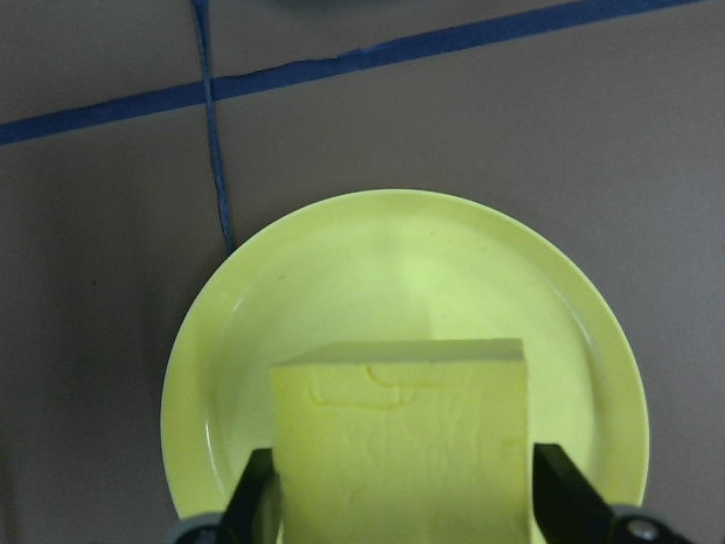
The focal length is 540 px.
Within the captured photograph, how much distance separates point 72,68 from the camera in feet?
0.872

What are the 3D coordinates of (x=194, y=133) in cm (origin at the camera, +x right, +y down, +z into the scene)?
(-7.9, -6.5, 25.6)

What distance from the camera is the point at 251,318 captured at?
246mm

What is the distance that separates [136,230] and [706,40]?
271 millimetres

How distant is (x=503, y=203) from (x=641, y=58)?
0.281 ft

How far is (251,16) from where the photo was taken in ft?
0.829

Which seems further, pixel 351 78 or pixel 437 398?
pixel 351 78

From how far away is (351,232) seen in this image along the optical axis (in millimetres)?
235

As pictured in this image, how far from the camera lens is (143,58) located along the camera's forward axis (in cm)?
26.0

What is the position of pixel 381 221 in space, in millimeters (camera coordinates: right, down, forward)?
(8, -22, 233)

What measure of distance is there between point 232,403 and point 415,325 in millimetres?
91

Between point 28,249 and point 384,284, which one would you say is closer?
point 384,284

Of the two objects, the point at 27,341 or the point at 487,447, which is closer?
the point at 487,447

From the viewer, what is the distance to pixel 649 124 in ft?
0.766

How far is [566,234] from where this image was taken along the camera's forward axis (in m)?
0.238

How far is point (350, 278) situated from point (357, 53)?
10.3 cm

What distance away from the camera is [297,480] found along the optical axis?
14.3 cm

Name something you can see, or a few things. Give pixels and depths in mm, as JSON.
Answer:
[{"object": "yellow block", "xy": [401, 443], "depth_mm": 139}, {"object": "yellow plate", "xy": [221, 342], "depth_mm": 246}]
